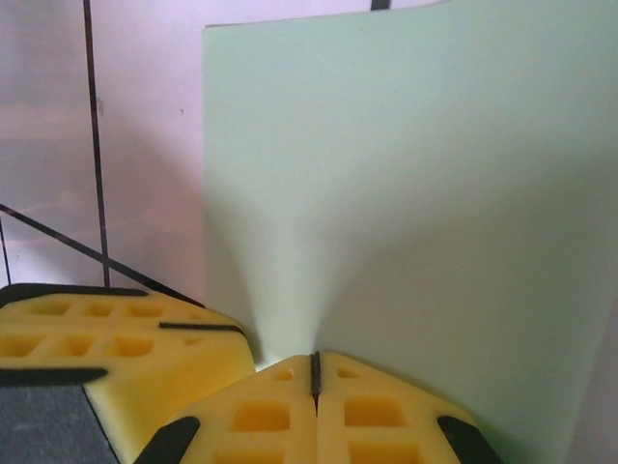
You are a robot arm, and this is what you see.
Operator: What's the range from the camera to the spot at pixel (227, 271)? (Unit: cm)
Robot: Around 10.7 cm.
Operator: What's the range from the camera to the spot at pixel (610, 354)? (Unit: cm)
Robot: Around 6.1 cm.
Operator: What's the range from the camera to the spot at pixel (496, 351)? (Unit: cm)
Robot: Around 7.1 cm.
